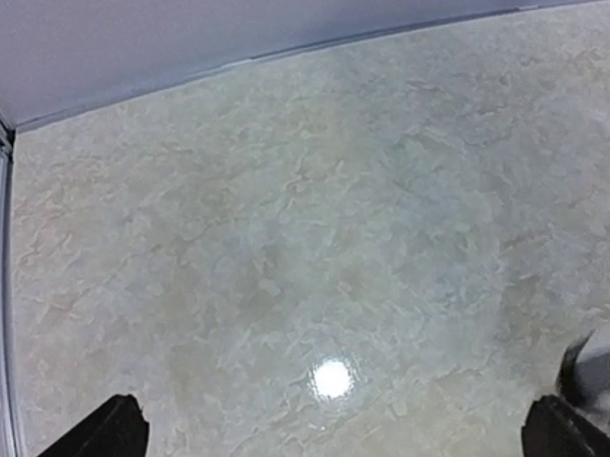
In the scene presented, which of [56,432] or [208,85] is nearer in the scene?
[56,432]

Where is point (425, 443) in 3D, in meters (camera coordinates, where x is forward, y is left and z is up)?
(0.446, -0.114, -0.212)

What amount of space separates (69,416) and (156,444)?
103 mm

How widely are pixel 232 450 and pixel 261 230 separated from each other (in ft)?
0.800

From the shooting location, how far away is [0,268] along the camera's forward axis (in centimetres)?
55.1

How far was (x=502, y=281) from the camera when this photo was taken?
51.9cm

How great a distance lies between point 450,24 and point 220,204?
470 millimetres

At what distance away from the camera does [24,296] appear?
0.532 m

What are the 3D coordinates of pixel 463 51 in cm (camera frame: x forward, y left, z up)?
(69.3, -24.1, 26.7)

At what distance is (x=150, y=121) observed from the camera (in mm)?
648

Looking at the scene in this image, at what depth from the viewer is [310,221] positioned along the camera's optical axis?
0.566 metres

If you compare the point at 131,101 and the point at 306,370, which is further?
the point at 131,101

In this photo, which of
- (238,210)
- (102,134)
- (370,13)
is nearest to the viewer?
(238,210)

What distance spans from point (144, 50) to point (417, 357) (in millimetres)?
529

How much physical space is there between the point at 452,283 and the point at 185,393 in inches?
11.96

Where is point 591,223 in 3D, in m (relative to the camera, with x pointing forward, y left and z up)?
(0.545, -0.355, -0.001)

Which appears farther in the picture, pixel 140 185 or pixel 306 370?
pixel 140 185

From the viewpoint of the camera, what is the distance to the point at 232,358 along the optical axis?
1.625 feet

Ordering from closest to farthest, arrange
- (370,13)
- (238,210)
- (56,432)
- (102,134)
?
(56,432) → (238,210) → (102,134) → (370,13)

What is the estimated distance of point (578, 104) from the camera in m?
0.636

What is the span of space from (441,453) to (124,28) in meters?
0.630

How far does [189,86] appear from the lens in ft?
2.217

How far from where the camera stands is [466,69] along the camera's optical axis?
2.213 ft
